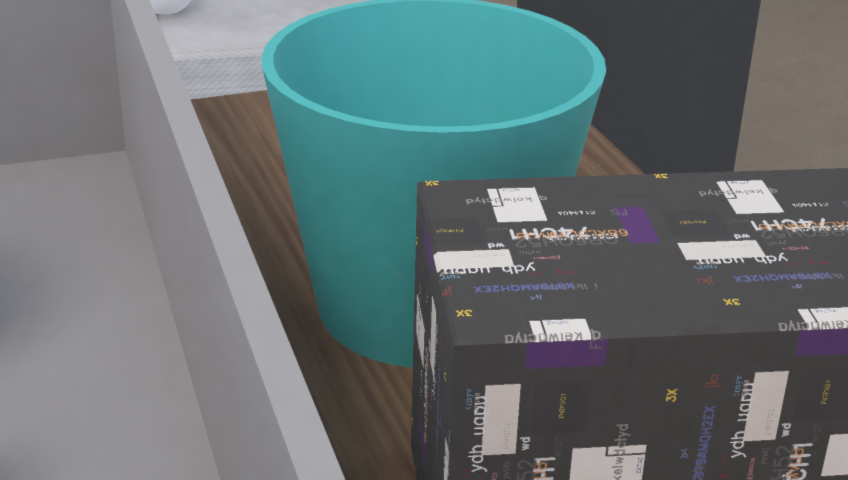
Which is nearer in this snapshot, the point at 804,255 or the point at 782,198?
the point at 804,255

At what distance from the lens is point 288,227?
1.373 ft

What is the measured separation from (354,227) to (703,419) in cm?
11.2

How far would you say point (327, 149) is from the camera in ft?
1.05

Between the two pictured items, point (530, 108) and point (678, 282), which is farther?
point (530, 108)

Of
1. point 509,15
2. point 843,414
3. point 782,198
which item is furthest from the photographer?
point 509,15

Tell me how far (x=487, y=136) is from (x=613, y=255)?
2.25 inches

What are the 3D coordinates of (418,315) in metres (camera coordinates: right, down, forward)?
(-0.001, 0.017, 0.297)

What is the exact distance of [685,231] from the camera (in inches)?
10.72

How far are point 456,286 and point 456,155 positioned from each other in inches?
2.54

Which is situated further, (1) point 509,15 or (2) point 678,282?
(1) point 509,15

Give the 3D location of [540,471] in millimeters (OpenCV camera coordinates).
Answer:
(22, 44, 254)

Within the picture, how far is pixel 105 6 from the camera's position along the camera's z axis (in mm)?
428

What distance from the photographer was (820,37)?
2977mm

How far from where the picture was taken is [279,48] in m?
0.35

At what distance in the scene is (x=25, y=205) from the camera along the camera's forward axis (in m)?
0.42

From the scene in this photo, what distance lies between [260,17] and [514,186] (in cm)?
113.2

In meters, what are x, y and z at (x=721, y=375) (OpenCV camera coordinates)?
(0.055, 0.025, 0.247)

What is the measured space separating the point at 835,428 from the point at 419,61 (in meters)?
0.17

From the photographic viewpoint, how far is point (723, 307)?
0.25 metres

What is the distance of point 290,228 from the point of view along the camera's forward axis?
1.372ft

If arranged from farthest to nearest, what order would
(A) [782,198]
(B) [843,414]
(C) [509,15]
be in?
1. (C) [509,15]
2. (A) [782,198]
3. (B) [843,414]

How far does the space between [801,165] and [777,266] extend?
2.26 meters
